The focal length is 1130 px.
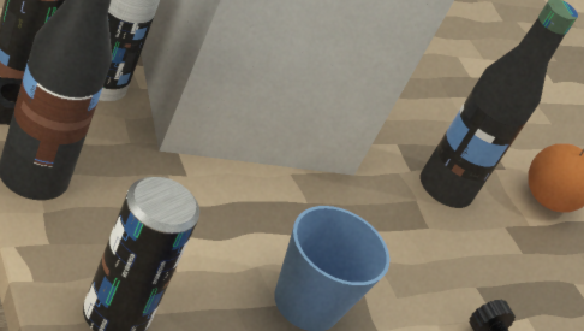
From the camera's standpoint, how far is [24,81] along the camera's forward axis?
870 mm

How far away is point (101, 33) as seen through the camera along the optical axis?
83.9 cm

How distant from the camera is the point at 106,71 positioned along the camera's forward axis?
0.863 meters

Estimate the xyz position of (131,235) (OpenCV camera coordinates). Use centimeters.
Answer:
(-11.1, 4.8, 78.1)

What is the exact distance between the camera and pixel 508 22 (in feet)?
4.751

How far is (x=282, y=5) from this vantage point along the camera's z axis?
36.85 inches

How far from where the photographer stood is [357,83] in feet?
3.341

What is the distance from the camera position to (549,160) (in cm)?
115.4

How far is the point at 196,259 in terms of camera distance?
3.108 ft

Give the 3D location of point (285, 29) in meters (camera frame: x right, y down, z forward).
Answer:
(-0.006, -0.115, 0.955)

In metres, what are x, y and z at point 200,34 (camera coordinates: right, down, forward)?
(-0.078, -0.111, 0.956)

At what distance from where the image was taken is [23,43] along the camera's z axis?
3.252ft
